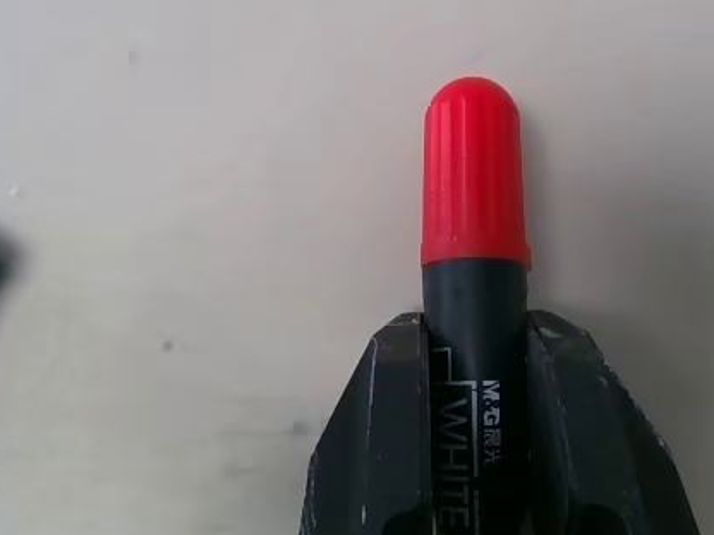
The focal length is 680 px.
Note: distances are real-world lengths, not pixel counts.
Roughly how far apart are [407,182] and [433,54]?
1.05 inches

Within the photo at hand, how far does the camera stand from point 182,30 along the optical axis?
5.51 inches

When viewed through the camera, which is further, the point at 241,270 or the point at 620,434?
the point at 241,270

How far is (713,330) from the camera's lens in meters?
0.121

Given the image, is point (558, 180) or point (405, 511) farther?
point (558, 180)

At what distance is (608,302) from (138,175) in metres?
0.094

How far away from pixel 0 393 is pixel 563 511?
10.4cm

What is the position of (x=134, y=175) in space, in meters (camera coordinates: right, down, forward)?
(-0.043, -0.018, 0.136)

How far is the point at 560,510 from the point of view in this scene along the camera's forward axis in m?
0.084

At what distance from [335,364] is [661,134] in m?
0.077

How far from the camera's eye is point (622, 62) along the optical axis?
13.0 centimetres

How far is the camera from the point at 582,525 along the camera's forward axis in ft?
0.260

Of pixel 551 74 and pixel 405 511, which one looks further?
pixel 551 74

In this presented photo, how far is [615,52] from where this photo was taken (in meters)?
0.131

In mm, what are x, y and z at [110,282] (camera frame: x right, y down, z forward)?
(-46, 3, 132)

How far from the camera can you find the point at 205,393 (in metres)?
0.126

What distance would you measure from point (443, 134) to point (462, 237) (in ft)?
0.070

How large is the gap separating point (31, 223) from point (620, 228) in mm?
113

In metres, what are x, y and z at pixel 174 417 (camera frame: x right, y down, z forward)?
(-0.033, 0.028, 0.125)

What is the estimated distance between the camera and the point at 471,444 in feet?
0.345

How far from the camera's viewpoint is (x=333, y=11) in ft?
0.451
